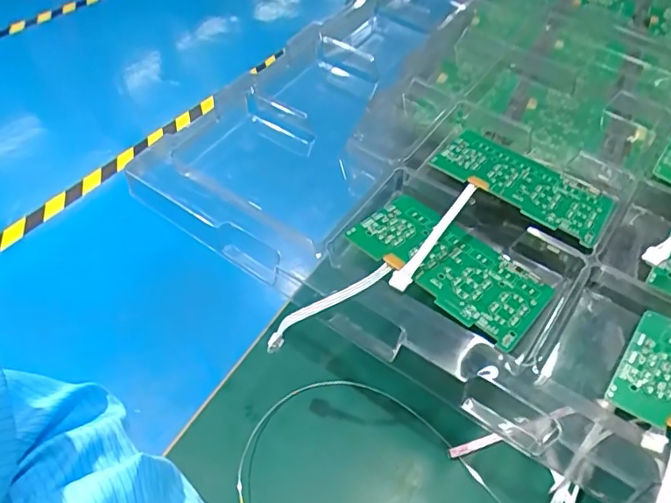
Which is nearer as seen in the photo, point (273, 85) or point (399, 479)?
point (399, 479)

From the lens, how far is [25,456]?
293 mm

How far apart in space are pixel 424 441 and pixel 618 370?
0.136m

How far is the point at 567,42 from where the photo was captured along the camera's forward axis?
63.5 cm

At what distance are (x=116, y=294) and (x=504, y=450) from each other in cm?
112.0

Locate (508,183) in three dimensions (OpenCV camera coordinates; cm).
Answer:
(13.1, -5.2, 40.7)

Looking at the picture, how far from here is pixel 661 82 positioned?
58.6 centimetres

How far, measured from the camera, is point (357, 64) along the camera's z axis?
558 millimetres

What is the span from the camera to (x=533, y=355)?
1.096ft

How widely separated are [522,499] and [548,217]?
0.635ft

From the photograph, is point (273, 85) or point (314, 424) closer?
point (314, 424)

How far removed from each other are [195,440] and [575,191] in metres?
0.339

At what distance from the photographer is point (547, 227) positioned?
0.381 m

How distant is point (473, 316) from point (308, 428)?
0.467ft

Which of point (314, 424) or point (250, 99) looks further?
point (250, 99)

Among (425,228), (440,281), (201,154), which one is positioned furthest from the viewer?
(201,154)

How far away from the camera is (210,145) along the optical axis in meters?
0.457

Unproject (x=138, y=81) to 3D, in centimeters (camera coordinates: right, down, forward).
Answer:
(-95.1, -81.9, 259.6)

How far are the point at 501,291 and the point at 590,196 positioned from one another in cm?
12.9

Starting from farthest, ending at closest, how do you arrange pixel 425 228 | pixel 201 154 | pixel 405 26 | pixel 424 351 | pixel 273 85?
pixel 405 26
pixel 273 85
pixel 201 154
pixel 425 228
pixel 424 351

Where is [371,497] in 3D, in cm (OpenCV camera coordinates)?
(2.4, 16.5, 36.0)

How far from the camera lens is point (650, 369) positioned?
323 millimetres

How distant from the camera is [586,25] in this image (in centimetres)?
66.7
